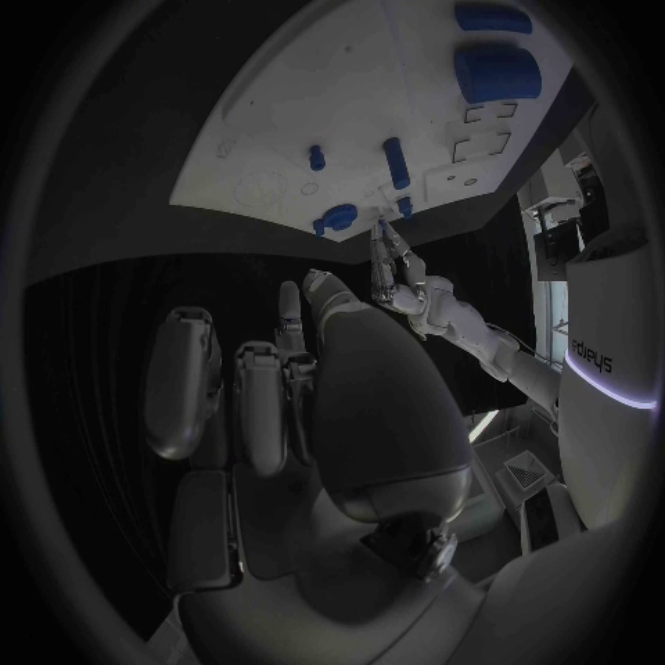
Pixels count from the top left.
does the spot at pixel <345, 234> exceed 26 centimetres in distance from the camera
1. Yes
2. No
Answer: 1. Yes
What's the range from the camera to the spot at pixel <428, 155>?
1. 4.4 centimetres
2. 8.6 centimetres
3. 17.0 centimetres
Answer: 3. 17.0 centimetres
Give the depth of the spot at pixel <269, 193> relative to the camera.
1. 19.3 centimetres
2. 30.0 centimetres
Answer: 1. 19.3 centimetres
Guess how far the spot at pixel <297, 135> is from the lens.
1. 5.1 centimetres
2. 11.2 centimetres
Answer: 2. 11.2 centimetres
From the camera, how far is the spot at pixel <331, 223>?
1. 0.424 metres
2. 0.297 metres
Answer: 2. 0.297 metres
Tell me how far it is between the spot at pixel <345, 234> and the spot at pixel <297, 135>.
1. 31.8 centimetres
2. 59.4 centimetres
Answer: 1. 31.8 centimetres
